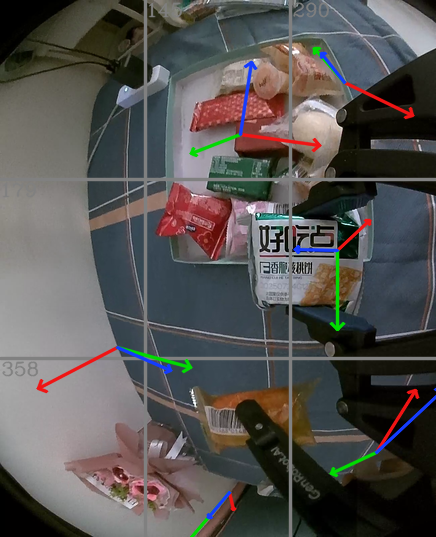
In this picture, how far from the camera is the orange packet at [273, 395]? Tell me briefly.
That's 138mm.
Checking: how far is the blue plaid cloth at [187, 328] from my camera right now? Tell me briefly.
312mm or so.
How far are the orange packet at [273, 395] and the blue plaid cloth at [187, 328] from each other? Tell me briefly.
About 204mm.
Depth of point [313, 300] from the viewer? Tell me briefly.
Depth: 103mm.
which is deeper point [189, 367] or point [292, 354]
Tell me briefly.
Point [189, 367] sits farther back.
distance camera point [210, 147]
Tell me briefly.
Its depth is about 237mm.
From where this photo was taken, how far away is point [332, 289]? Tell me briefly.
It's 100mm away.
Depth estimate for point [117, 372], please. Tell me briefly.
I'd say 416mm.
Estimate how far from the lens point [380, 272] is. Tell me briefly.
The depth is 188mm.
